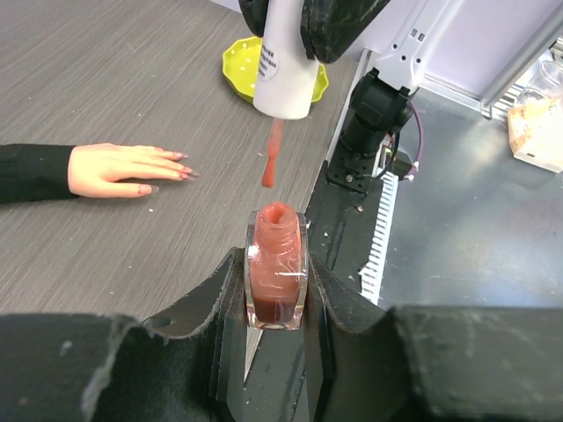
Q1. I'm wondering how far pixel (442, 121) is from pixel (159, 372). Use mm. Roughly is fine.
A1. 755 millimeters

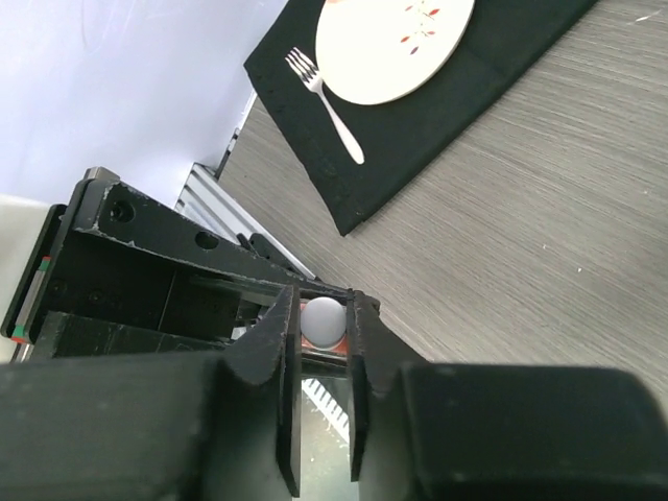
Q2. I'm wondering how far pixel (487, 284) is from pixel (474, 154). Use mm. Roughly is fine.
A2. 130 millimeters

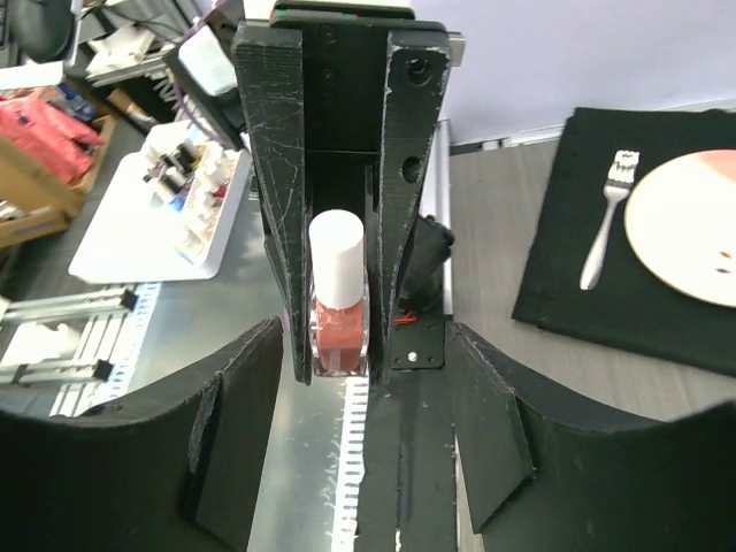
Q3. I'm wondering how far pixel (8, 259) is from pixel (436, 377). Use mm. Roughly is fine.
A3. 2634 millimeters

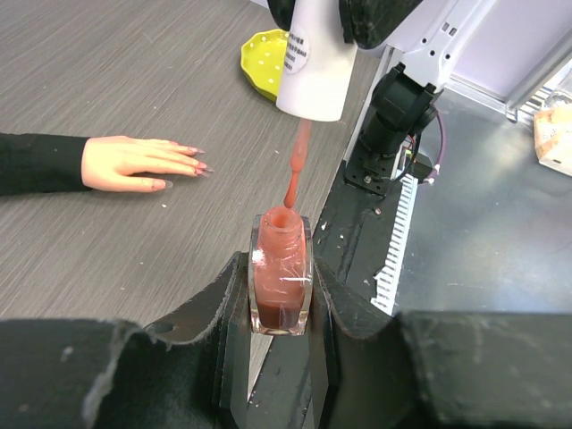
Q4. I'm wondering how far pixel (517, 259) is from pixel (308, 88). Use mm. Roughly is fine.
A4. 586 millimeters

